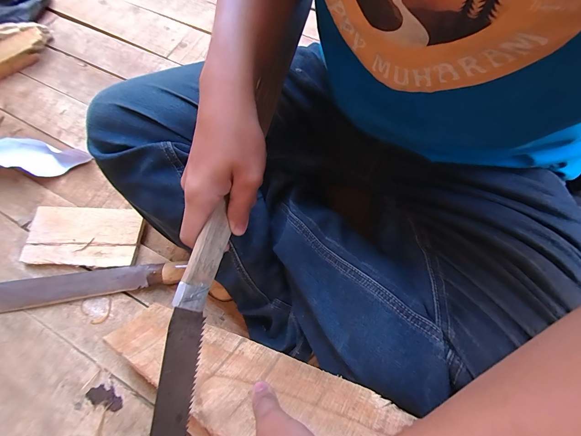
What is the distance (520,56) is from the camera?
174 mm

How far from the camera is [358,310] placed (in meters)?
0.241

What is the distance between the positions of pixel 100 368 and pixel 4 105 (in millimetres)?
610

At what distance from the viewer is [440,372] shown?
0.189m

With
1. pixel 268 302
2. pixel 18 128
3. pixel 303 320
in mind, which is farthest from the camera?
pixel 18 128

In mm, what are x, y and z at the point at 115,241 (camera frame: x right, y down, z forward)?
(-276, 38, 450)

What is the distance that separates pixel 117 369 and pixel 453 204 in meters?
0.466

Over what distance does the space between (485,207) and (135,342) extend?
415 millimetres

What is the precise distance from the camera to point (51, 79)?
621 millimetres

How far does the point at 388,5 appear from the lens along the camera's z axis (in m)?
0.180

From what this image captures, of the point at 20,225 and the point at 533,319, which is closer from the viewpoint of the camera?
the point at 533,319

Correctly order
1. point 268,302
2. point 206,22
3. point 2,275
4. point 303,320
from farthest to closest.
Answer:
point 206,22 > point 2,275 > point 268,302 > point 303,320

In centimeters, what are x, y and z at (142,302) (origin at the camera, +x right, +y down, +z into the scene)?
(-22.1, 12.6, 42.6)

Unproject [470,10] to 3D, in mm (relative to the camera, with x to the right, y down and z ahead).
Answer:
(98, -113, 155)

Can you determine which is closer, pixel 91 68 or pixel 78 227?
pixel 78 227

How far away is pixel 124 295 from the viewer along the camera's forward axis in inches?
16.76

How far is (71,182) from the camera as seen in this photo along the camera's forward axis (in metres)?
0.513

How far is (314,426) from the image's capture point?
214mm

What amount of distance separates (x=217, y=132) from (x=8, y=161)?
57.2 cm

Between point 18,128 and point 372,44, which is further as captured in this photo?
point 18,128

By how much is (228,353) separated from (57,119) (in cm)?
59.5

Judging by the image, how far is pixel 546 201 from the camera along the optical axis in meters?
0.273
